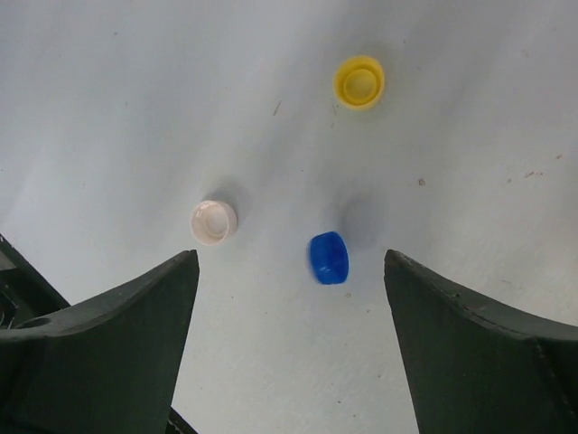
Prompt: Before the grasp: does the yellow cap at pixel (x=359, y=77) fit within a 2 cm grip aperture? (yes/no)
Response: No

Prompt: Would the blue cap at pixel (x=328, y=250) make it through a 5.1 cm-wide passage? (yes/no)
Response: Yes

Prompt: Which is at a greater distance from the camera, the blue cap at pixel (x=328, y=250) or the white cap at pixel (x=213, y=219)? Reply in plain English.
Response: Comparing the blue cap at pixel (x=328, y=250) with the white cap at pixel (x=213, y=219), the object at greater depth is the white cap.

